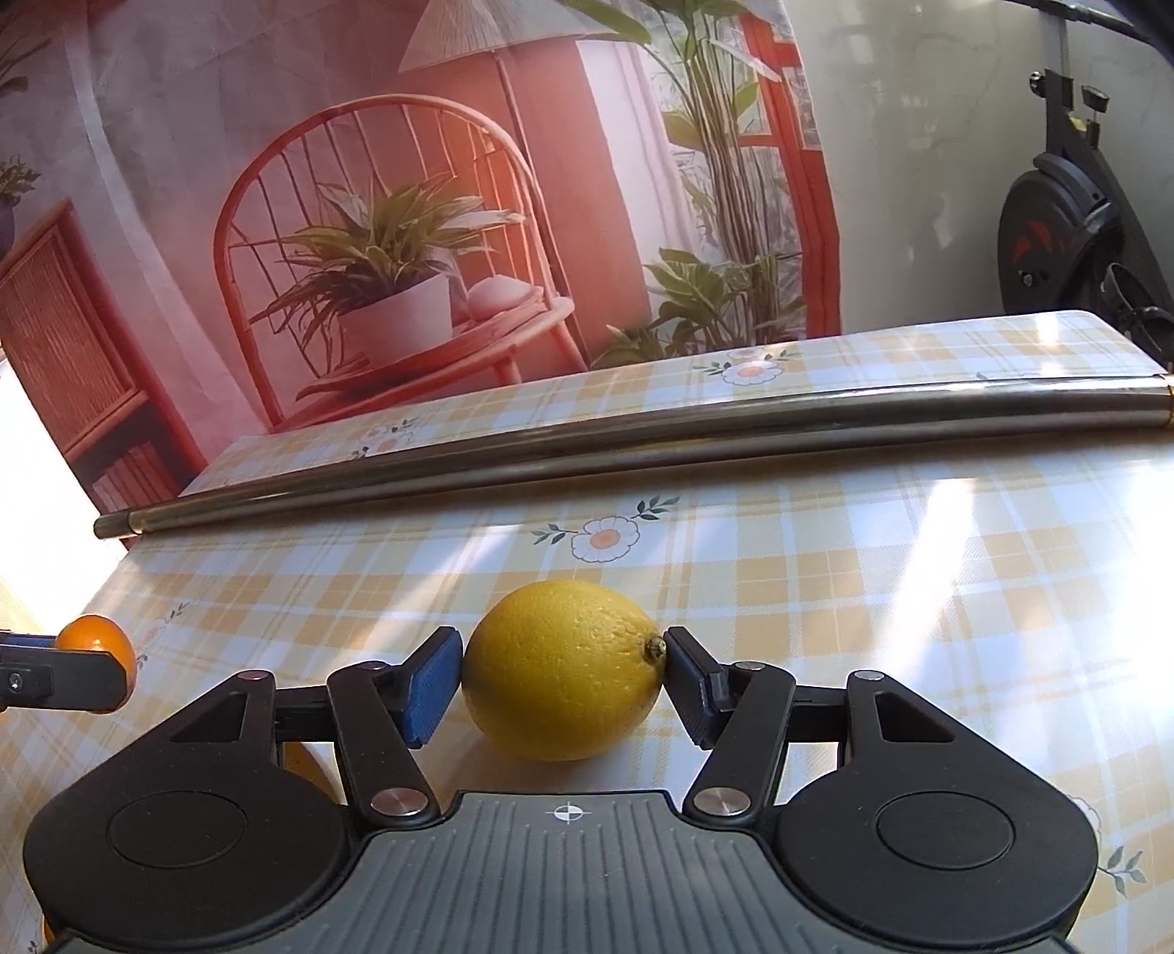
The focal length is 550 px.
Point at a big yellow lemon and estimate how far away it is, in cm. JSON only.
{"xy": [563, 668], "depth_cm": 12.0}
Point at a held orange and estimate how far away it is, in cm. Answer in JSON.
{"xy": [100, 638], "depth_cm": 12.3}
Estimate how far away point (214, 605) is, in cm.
30.6
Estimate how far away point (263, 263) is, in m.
0.528
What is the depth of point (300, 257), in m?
0.541
